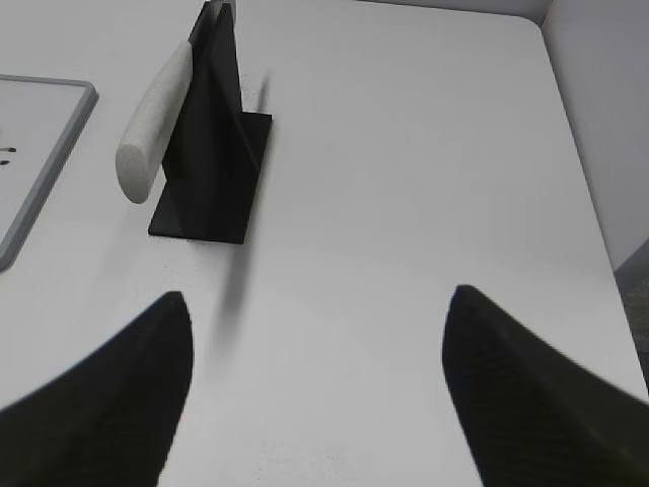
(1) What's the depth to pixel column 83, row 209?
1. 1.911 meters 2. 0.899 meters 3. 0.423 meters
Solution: 3
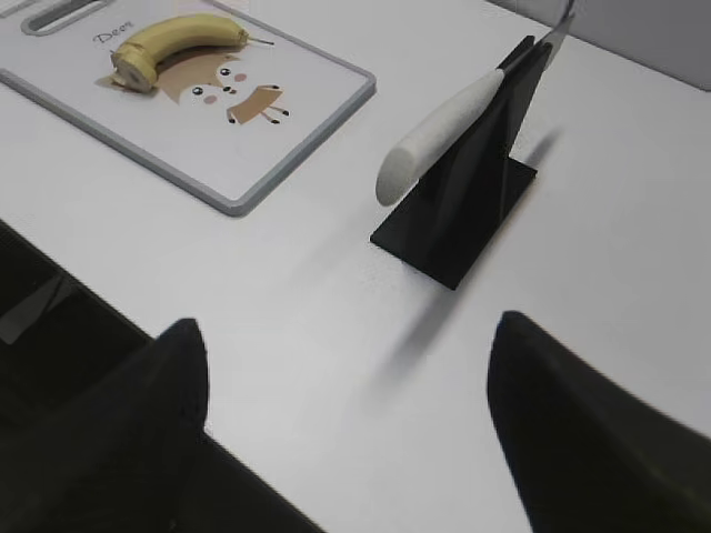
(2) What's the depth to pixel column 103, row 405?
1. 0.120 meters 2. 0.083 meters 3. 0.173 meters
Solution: 2
